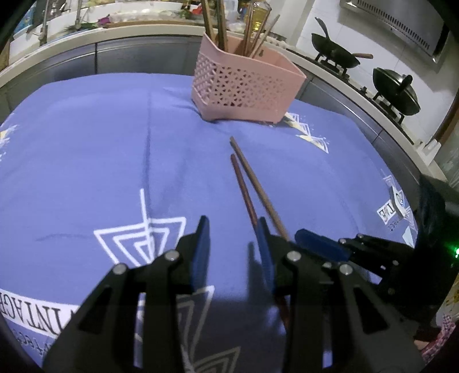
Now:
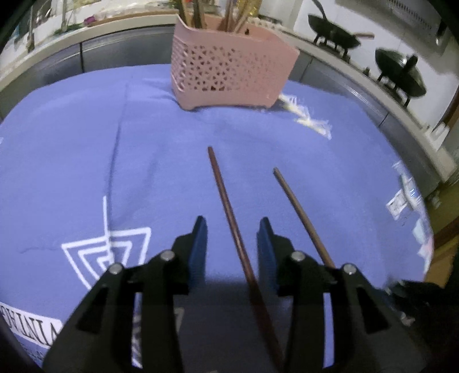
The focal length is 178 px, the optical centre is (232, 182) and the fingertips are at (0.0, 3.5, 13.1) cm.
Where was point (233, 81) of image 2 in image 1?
[249, 100]
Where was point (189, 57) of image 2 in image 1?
[217, 76]
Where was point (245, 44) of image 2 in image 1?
[262, 67]
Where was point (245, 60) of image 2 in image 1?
[261, 82]
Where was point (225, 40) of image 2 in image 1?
[247, 63]
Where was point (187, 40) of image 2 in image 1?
[217, 61]
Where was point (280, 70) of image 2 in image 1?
[288, 91]
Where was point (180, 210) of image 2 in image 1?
[208, 206]
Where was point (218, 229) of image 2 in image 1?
[241, 226]
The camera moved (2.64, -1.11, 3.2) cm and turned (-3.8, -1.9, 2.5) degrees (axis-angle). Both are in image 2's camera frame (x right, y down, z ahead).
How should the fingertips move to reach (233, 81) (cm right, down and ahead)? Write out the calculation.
Match in image 1: (249, 100)
Lens distortion: too large to triangulate
Depth ≈ 19.8 cm
Right of the camera ≈ 0.2 cm
Down from the camera ≈ -12.6 cm
From the fingertips = (right, down, depth) − fingertips = (0.2, -12.6, 19.8) − (0.0, 3.5, 13.1) = (0.2, -16.1, 6.7) cm
If I closed now, would that point be between the fingertips? no
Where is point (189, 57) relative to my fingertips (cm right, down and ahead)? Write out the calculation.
Match in image 1: (217, 76)
Lens distortion: too large to triangulate
Depth ≈ 14.9 cm
Right of the camera ≈ -4.5 cm
Down from the camera ≈ -13.0 cm
From the fingertips = (right, down, depth) − fingertips = (-4.5, -13.0, 14.9) − (0.0, 3.5, 13.1) = (-4.5, -16.5, 1.8) cm
If I closed now, would that point be between the fingertips? no
